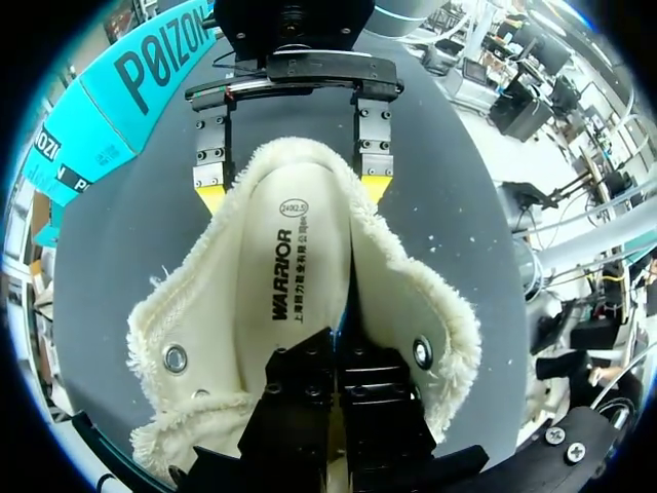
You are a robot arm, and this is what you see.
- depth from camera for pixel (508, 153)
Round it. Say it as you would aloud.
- forty-eight inches
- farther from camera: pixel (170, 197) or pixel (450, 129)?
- pixel (450, 129)
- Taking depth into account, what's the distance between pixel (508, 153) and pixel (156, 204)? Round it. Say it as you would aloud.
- eighty-two inches
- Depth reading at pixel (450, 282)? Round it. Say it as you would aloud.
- six inches
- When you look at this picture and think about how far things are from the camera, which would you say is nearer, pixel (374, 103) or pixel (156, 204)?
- pixel (374, 103)
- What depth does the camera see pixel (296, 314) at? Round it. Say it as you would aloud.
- four inches
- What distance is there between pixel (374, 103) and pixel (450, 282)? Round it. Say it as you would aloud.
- five inches
